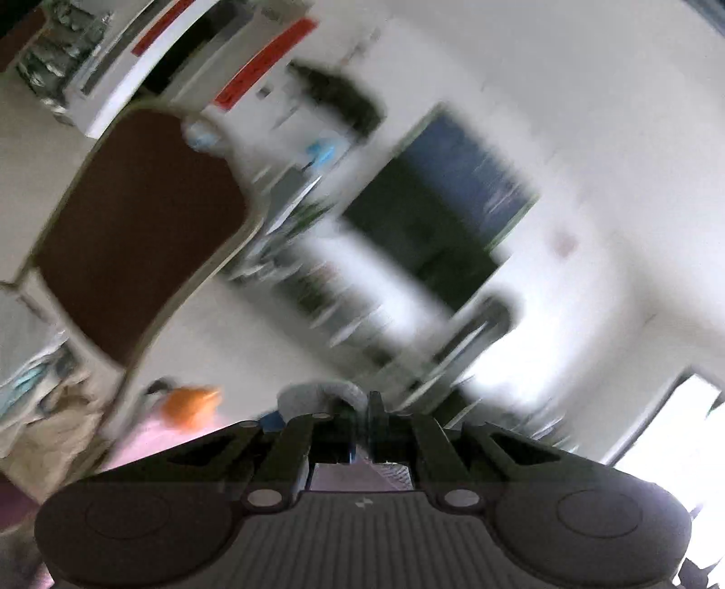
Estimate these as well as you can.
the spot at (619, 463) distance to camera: 238 centimetres
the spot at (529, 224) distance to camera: 259 centimetres
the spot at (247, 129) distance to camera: 228 centimetres
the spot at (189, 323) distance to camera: 166 centimetres
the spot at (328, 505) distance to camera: 6 centimetres
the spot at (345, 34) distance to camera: 207 centimetres
